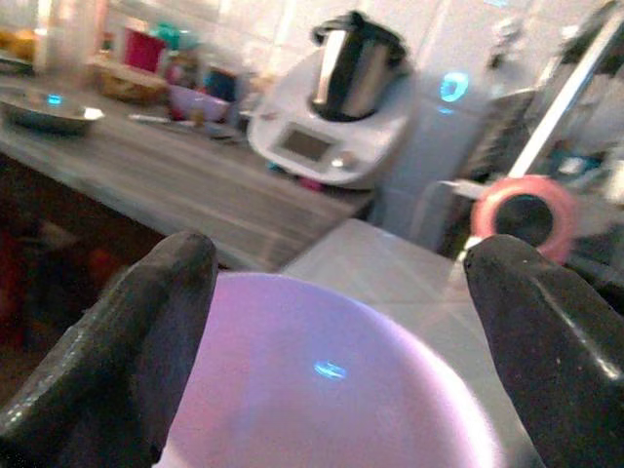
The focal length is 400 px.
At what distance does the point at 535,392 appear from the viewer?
73 mm

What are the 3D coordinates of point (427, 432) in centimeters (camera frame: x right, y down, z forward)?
(4.9, 8.5, 16.4)

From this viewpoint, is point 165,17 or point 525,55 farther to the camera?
point 165,17

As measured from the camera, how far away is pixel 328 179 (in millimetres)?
715

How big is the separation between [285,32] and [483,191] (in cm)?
65.7

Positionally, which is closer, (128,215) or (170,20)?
(128,215)

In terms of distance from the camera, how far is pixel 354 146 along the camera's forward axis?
0.736m

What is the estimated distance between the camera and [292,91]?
2.654 feet

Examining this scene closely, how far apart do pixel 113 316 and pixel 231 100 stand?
3.331 ft

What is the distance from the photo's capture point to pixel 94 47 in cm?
81.1

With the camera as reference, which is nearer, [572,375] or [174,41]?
[572,375]

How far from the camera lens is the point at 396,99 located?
2.525 feet

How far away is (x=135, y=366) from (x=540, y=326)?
6.9cm

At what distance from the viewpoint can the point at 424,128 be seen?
0.896 metres

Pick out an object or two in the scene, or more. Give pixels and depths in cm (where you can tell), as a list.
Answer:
- kitchen appliance (336, 108): 76.4 cm
- bowl (322, 381)

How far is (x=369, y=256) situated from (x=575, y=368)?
0.432 metres

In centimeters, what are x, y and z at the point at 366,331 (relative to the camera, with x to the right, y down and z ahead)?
(2.8, 5.2, 20.2)

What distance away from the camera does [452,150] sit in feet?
2.896
